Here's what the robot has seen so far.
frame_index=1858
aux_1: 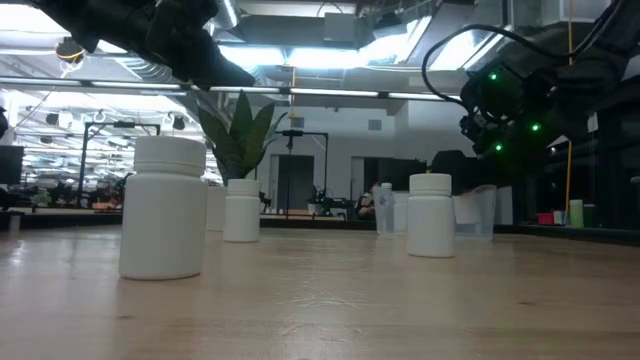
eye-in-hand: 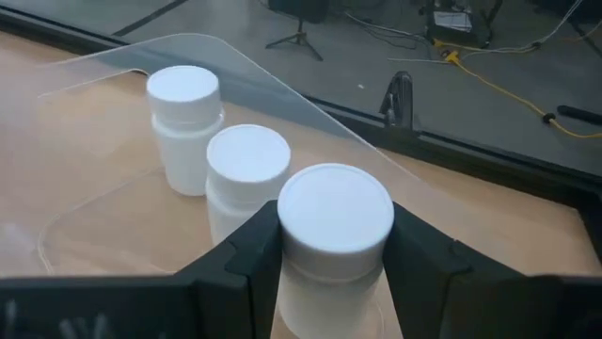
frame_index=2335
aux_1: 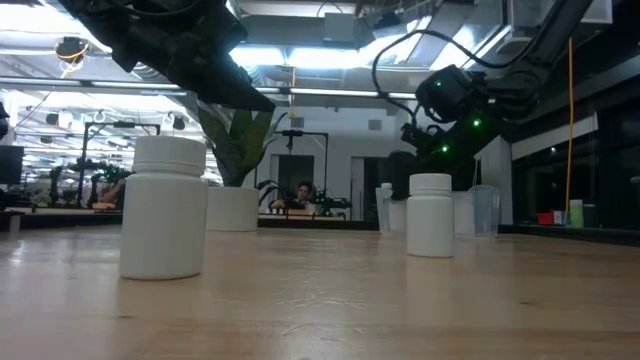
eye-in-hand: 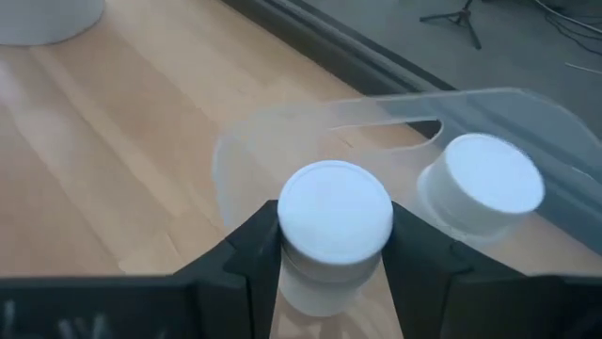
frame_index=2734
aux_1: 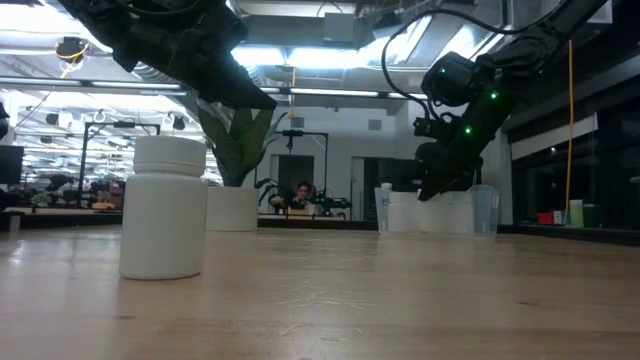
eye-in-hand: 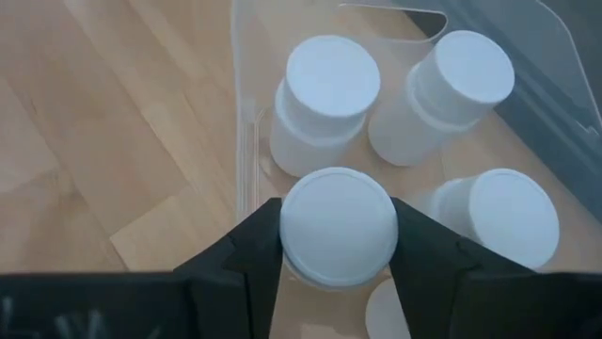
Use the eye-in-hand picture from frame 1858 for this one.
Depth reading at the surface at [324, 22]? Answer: 264.1 cm
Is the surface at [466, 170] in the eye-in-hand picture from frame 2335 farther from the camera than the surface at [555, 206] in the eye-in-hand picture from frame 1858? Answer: no
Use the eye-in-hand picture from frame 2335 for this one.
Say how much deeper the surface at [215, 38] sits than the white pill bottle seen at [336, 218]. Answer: 16.7 cm
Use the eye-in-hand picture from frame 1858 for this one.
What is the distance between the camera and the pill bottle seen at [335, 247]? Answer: 8.5 cm
